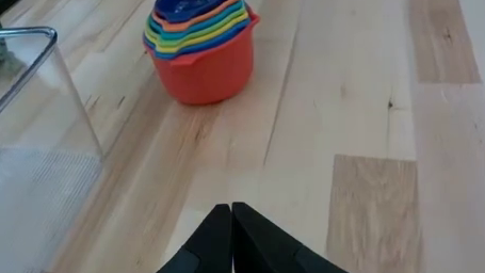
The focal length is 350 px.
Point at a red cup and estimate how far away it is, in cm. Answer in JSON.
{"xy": [205, 76], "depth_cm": 24.5}
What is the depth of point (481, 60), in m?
0.243
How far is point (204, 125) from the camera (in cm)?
26.1
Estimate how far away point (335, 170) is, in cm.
21.0
